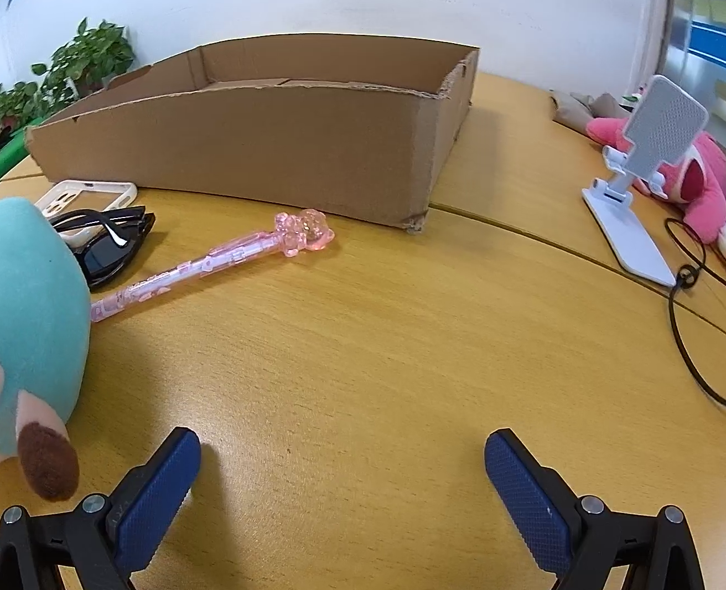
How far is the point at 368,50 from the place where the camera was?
1.146 ft

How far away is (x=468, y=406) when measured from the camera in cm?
12.3

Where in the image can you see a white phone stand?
(642,172)

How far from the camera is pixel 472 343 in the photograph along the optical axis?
0.472ft

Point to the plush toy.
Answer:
[0,305]

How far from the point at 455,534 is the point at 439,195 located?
20.1cm

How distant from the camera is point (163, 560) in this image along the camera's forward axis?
7.3 centimetres

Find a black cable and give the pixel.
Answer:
(686, 276)

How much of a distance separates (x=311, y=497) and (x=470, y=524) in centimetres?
5.6

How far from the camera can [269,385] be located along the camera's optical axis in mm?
124

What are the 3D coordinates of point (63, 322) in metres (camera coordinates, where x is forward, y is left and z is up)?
(0.085, 0.106, -0.006)

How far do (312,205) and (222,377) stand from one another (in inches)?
4.27

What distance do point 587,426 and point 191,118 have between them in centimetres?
25.1

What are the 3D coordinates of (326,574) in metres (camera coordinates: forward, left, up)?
(0.079, 0.010, -0.087)

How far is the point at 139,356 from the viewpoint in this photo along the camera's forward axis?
4.98 inches

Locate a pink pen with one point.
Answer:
(216, 260)

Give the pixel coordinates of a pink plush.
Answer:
(703, 172)

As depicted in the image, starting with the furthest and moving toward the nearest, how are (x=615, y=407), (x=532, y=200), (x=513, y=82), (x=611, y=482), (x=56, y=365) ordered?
(x=513, y=82) > (x=532, y=200) > (x=615, y=407) > (x=611, y=482) > (x=56, y=365)

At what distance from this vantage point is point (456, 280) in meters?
0.170

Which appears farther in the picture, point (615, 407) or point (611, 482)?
point (615, 407)

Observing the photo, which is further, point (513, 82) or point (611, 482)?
point (513, 82)

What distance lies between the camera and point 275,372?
0.129 m

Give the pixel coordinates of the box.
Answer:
[260, 139]
